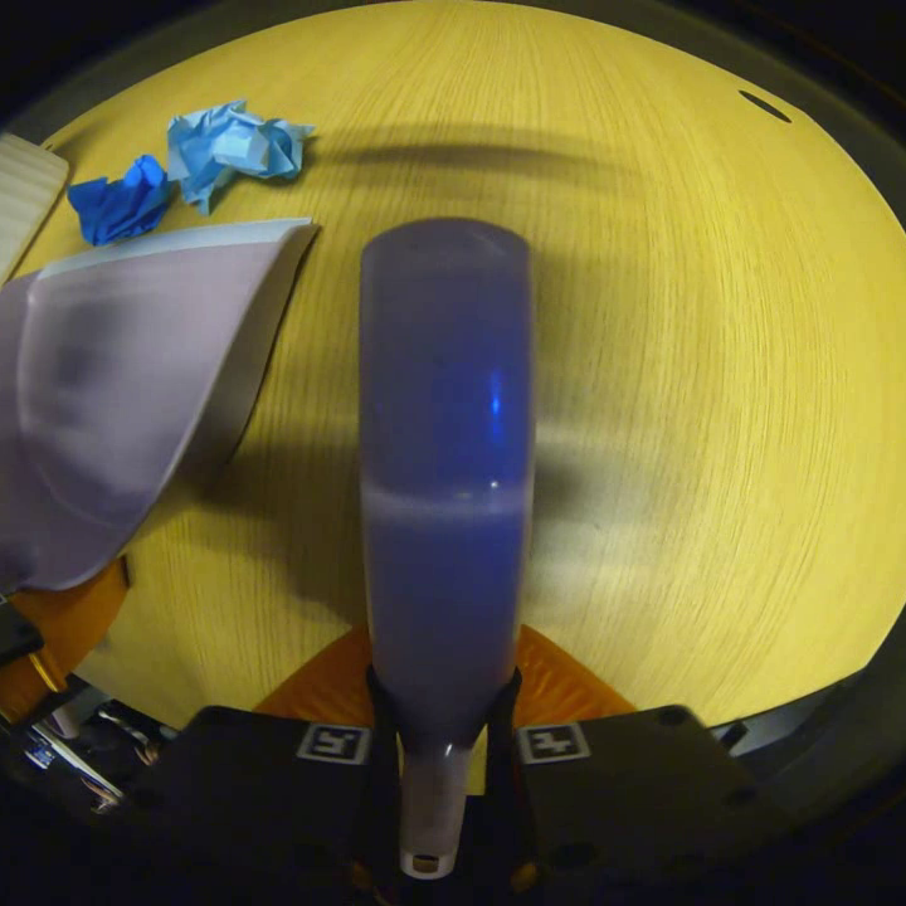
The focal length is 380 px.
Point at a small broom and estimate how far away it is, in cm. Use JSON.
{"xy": [446, 466], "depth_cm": 7.8}
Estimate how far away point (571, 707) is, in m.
0.084
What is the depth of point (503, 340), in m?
0.074
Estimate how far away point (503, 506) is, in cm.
8.2
